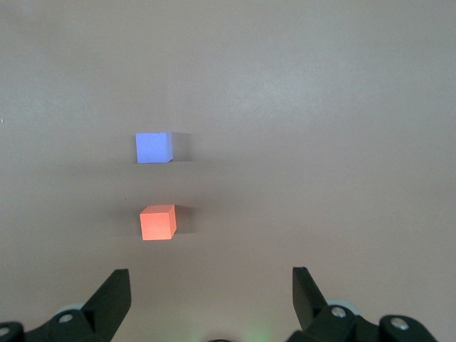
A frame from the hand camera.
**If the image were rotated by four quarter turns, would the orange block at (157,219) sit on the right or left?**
left

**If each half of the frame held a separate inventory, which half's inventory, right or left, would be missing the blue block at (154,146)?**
right

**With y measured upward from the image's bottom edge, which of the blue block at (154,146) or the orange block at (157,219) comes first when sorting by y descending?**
the blue block

